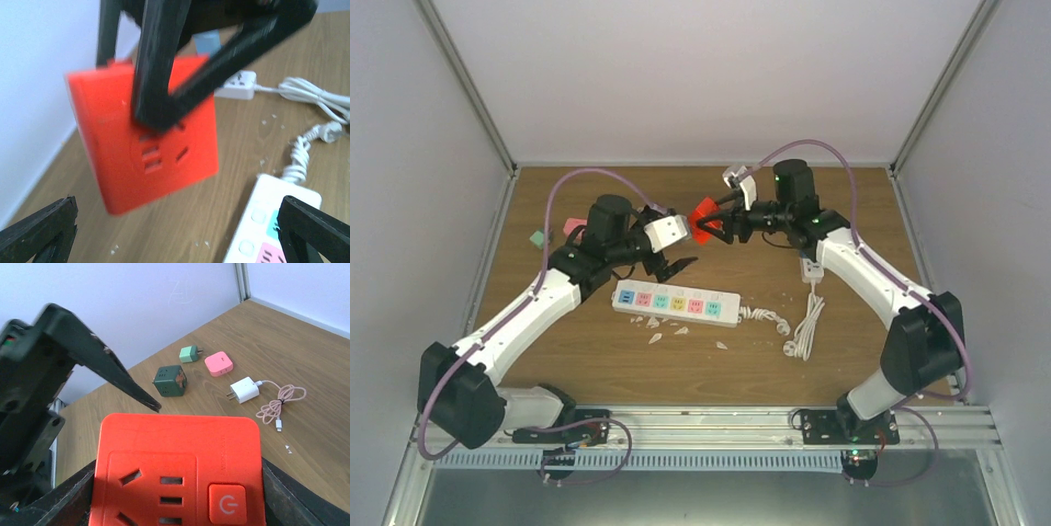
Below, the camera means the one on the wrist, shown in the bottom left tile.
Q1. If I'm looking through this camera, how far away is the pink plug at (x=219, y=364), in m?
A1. About 0.511 metres

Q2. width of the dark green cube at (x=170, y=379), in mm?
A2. About 81 millimetres

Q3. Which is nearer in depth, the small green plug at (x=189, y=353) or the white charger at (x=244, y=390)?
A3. The white charger

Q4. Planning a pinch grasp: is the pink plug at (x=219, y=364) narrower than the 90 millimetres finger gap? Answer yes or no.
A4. Yes

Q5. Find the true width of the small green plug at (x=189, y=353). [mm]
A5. About 58 millimetres

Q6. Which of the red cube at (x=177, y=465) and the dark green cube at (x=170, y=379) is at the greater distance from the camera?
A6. The dark green cube

